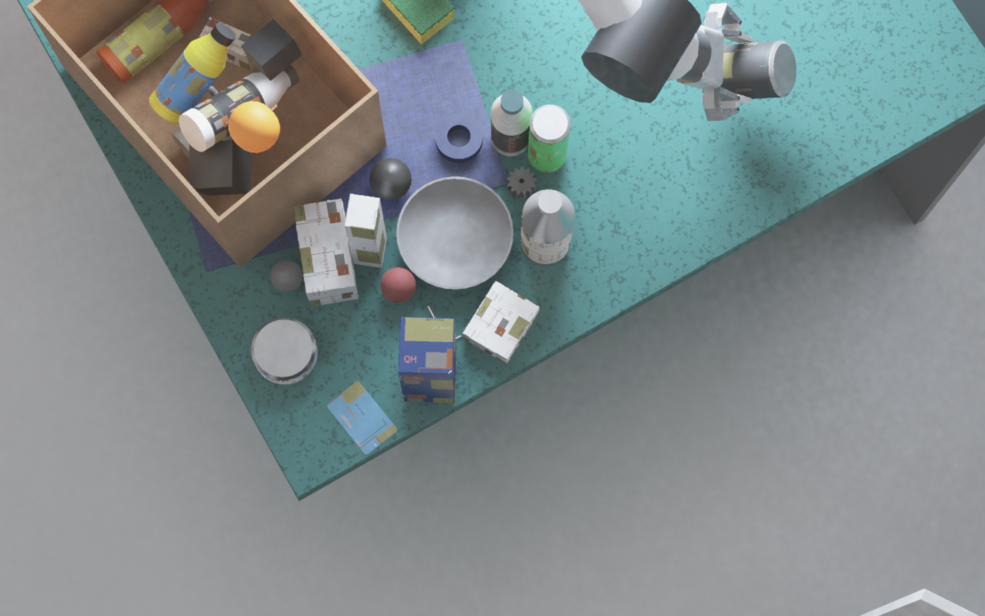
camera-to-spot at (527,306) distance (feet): 8.4
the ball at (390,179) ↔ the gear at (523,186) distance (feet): 0.6
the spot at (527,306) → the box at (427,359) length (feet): 0.8
